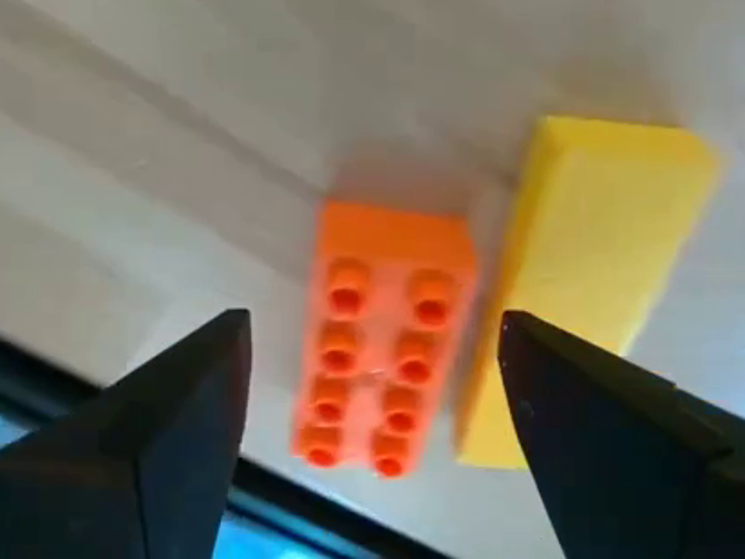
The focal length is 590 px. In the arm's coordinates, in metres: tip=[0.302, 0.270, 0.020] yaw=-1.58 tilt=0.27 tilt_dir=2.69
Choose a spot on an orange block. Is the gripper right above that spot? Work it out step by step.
Orange block: pixel (380, 359)
Where the gripper would land: (383, 324)
Offset right in the image ~ 0.000 m
Offset up in the image ~ -0.009 m
Image right, in the arm's axes = (cos(yaw), sin(yaw)) = (cos(-1.58), sin(-1.58)) = (-0.009, -1.000)
Image up, in the arm's axes = (-sin(yaw), cos(yaw)) = (1.000, -0.009)
Move = offset right * image right + offset up * image up = 0.000 * (-0.009, -1.000) + (-0.009) * (1.000, -0.009) = (-0.009, 0.000) m
Target = tip + move = (0.302, 0.270) + (-0.009, 0.000) = (0.293, 0.270) m
Distance to move = sqrt((-0.009)**2 + 0.000**2) = 0.009 m
Lined up (within 0.02 m)? 0.009 < 0.02, so yes
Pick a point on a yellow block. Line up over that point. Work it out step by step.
Yellow block: pixel (583, 277)
Where the gripper would land: (383, 324)
Offset right in the image ~ 0.036 m
Offset up in the image ~ 0.009 m
Image right, in the arm's axes = (cos(yaw), sin(yaw)) = (cos(-1.58), sin(-1.58)) = (-0.009, -1.000)
Image up, in the arm's axes = (-sin(yaw), cos(yaw)) = (1.000, -0.009)
Move = offset right * image right + offset up * image up = 0.036 * (-0.009, -1.000) + 0.009 * (1.000, -0.009) = (0.009, -0.036) m
Target = tip + move = (0.302, 0.270) + (0.009, -0.036) = (0.311, 0.234) m
Distance to move = sqrt(0.009**2 + (-0.036)**2) = 0.037 m
Lined up before the move (within 0.02 m)? 0.037 >= 0.02, so no
